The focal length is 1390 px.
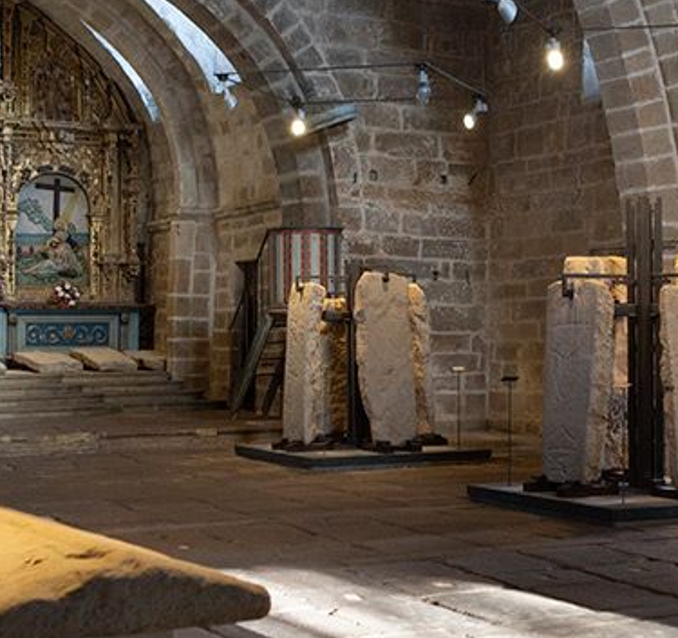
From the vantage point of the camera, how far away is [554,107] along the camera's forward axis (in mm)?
12451

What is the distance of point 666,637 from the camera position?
183 inches

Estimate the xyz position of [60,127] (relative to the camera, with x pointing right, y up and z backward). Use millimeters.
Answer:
(-3294, 2268, -16353)

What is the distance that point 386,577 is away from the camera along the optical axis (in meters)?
5.63

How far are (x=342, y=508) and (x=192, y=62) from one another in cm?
794

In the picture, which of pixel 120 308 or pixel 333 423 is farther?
pixel 120 308

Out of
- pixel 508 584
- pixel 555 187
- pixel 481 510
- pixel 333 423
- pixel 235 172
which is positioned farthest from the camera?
pixel 235 172

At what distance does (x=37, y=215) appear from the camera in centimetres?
1634

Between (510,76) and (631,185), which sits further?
(510,76)

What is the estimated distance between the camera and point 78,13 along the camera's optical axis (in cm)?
1458

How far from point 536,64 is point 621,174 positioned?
266 centimetres

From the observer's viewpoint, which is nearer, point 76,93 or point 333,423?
point 333,423

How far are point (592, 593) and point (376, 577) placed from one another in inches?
33.6

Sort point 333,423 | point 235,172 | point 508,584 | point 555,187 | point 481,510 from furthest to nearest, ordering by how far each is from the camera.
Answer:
point 235,172 → point 555,187 → point 333,423 → point 481,510 → point 508,584

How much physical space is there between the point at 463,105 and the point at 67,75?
5.55m

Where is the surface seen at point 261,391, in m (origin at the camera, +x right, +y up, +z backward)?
(-0.78, -0.72, -14.04)

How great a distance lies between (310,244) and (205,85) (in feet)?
10.0

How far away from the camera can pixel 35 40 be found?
641 inches

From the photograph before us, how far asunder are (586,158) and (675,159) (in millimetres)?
2074

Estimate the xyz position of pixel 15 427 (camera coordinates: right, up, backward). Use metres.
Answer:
(-2.76, -0.92, -11.86)

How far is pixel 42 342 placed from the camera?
1587 cm

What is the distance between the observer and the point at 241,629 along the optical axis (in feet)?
15.2

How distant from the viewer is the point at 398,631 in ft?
15.4
